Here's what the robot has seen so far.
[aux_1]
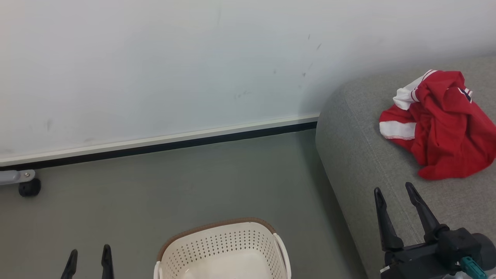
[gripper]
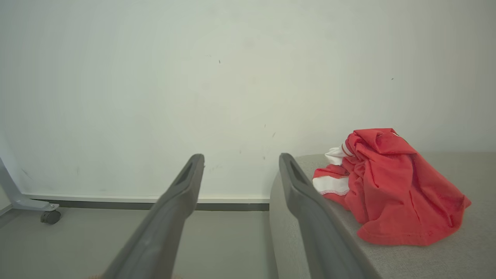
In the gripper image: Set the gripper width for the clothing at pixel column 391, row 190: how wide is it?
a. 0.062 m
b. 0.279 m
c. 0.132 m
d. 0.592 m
c.

